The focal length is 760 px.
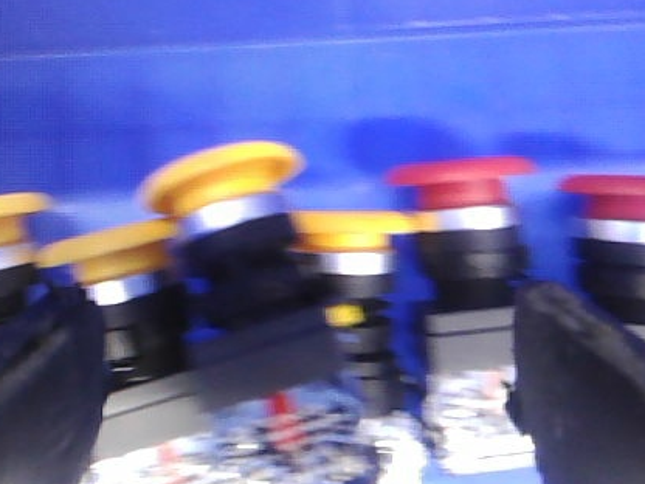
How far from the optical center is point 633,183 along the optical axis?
0.642 feet

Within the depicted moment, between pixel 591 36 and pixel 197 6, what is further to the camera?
pixel 591 36

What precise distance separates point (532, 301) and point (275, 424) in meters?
0.071

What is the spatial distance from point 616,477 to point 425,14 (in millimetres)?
150

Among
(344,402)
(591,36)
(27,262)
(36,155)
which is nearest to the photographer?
(344,402)

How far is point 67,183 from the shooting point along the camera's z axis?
21.0cm

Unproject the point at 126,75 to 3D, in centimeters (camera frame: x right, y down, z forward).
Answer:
(-5.6, -4.7, 21.3)

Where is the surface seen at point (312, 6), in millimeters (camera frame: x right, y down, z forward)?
(-3, -61, 195)

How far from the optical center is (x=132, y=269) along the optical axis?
18.3cm

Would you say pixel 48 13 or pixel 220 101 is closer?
pixel 48 13

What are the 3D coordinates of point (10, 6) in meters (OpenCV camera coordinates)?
(-0.075, -0.056, 0.178)

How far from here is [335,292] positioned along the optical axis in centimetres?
19.0

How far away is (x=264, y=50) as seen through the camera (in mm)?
219

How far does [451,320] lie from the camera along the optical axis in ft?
0.643

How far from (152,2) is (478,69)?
0.099m

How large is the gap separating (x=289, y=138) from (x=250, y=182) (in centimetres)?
5.3

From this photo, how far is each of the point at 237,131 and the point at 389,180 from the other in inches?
1.83

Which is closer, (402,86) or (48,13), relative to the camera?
(48,13)

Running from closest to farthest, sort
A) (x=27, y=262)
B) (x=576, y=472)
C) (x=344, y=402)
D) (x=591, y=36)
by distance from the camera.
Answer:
(x=576, y=472) → (x=344, y=402) → (x=27, y=262) → (x=591, y=36)

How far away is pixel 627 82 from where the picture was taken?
0.231 metres

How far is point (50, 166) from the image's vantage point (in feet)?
0.687

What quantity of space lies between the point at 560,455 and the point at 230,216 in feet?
0.290

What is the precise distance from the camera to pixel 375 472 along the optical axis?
0.159 metres
